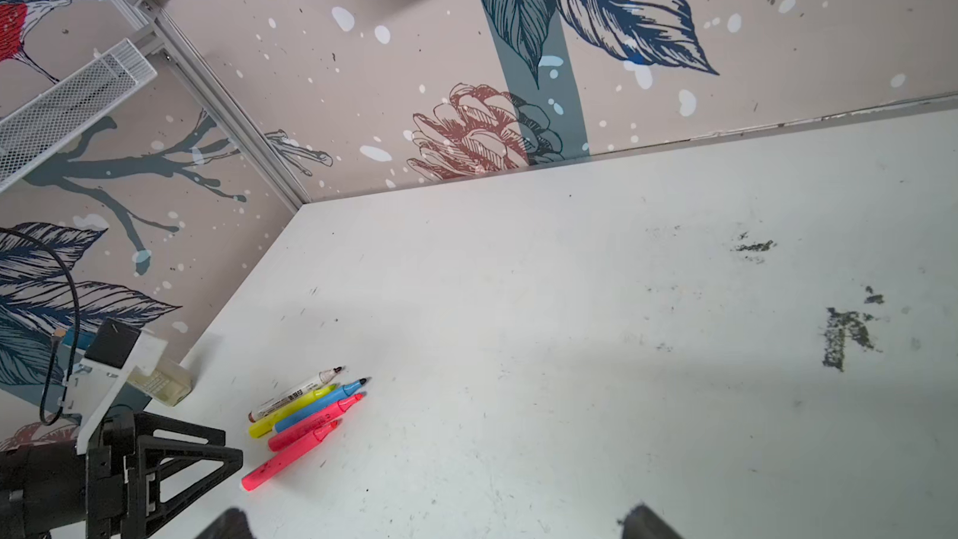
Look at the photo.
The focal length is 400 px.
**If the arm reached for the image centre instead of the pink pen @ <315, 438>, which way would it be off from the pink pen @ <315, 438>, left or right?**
right

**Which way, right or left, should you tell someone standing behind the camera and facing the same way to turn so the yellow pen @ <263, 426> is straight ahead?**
left

